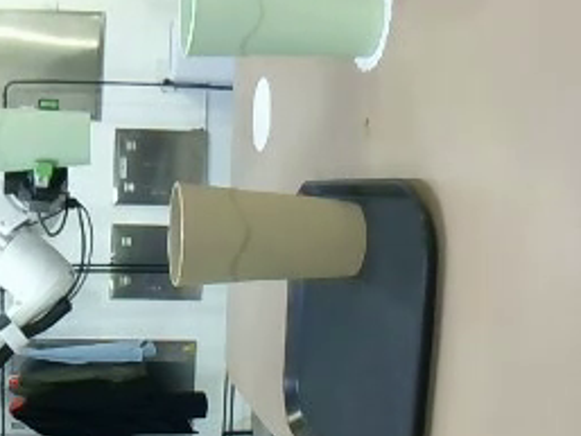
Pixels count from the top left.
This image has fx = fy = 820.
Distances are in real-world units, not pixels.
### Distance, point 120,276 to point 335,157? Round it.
~369 centimeters

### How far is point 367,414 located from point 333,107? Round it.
~30 centimeters

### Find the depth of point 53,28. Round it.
~426 centimeters

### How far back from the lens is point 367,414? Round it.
~65 centimeters

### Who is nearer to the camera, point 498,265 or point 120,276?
point 498,265

